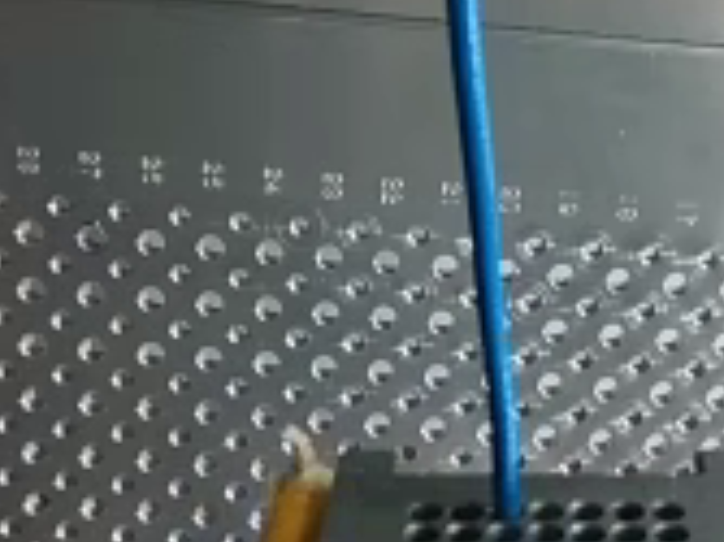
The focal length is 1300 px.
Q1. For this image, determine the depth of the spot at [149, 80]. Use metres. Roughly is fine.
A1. 0.44 m

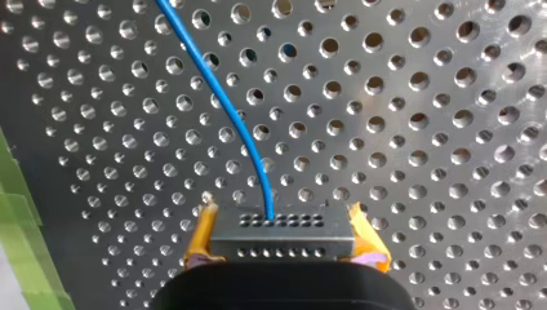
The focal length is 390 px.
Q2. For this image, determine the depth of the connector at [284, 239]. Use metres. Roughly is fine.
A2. 0.11 m

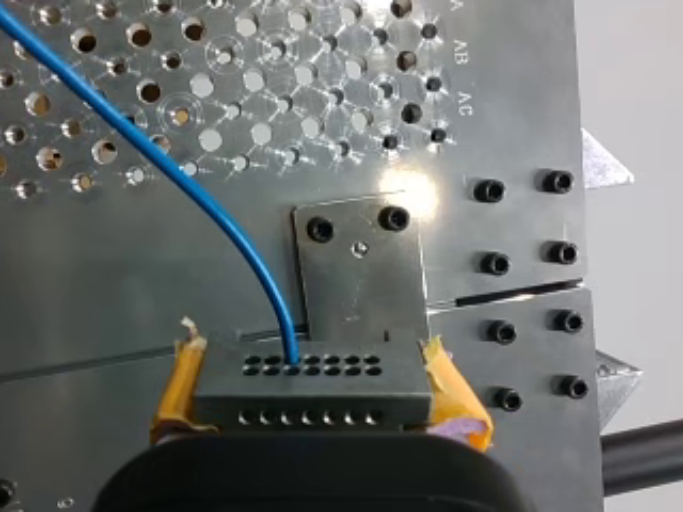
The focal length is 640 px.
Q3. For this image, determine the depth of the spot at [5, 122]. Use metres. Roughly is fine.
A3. 0.23 m

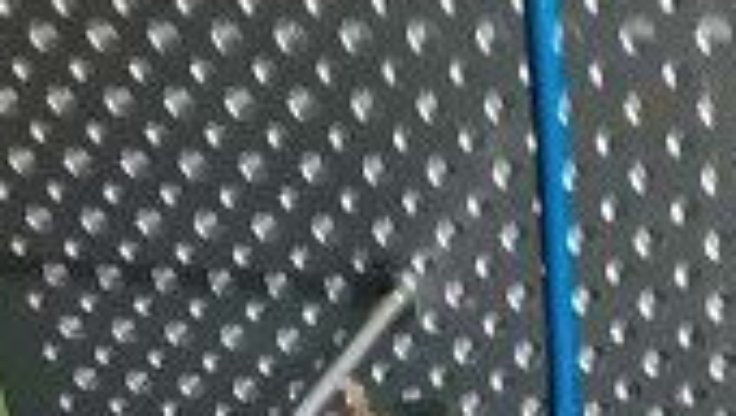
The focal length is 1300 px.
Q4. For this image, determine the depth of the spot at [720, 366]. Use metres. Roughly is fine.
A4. 0.37 m

